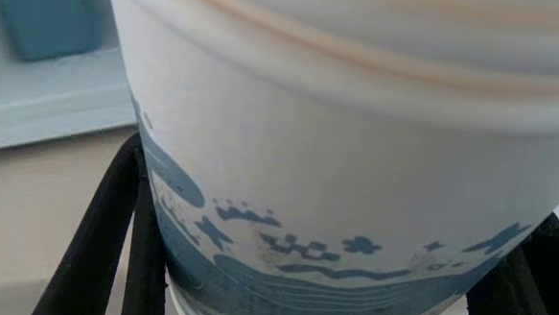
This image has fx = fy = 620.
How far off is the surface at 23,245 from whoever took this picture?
44.5 centimeters
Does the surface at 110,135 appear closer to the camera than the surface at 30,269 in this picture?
no
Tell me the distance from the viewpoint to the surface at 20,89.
52.9 centimeters
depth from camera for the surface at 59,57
55.6 centimeters
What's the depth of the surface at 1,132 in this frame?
51.9 centimeters
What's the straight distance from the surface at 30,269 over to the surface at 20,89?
17.7 centimeters
